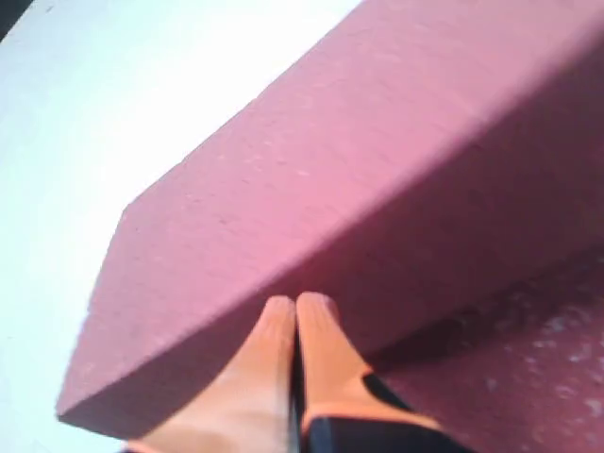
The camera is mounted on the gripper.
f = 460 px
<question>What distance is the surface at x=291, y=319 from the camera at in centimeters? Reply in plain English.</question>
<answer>The camera is 10.0 cm from the surface at x=291, y=319.</answer>
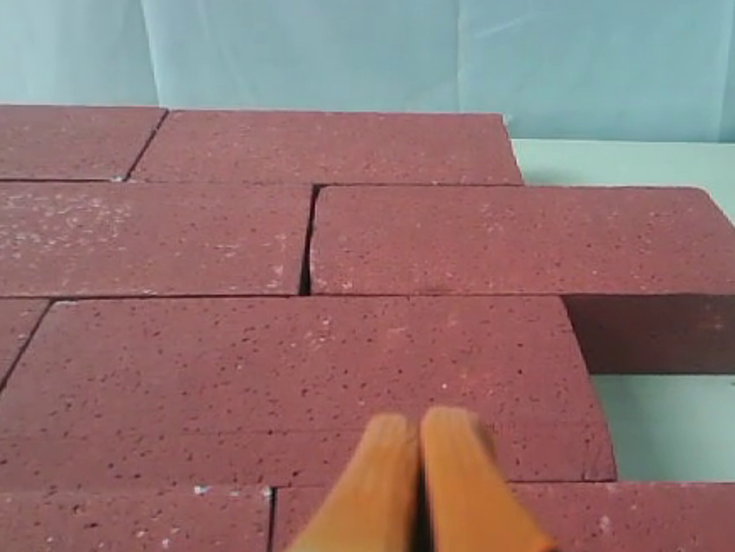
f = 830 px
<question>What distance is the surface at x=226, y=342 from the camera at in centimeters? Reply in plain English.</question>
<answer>The camera is 37.1 cm from the surface at x=226, y=342.</answer>
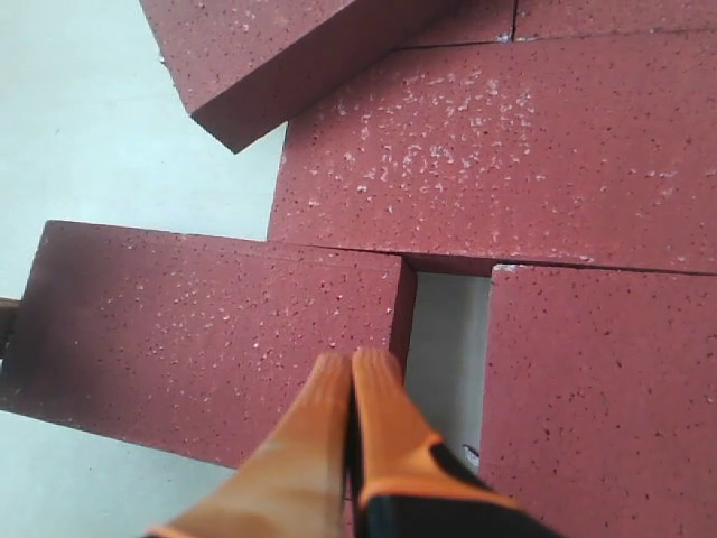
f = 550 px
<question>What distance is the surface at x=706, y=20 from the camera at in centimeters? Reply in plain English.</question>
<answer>The camera is 26.7 cm from the surface at x=706, y=20.</answer>
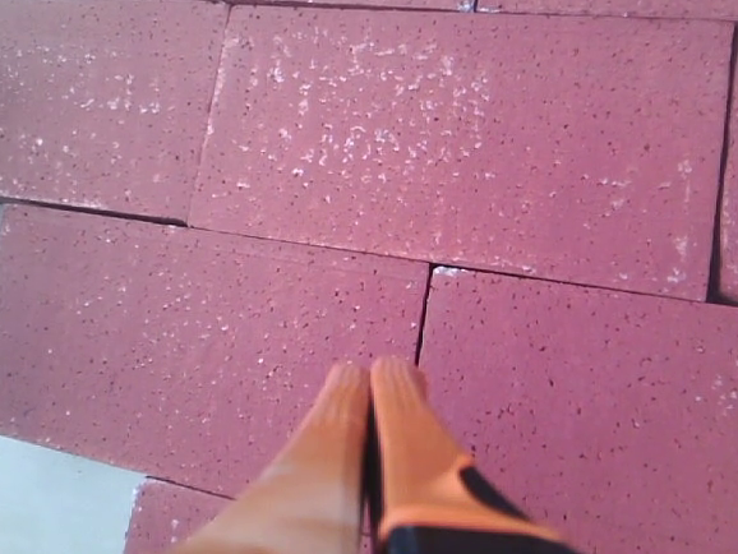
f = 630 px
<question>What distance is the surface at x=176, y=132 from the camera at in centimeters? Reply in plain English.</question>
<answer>The camera is 33.2 cm from the surface at x=176, y=132.</answer>
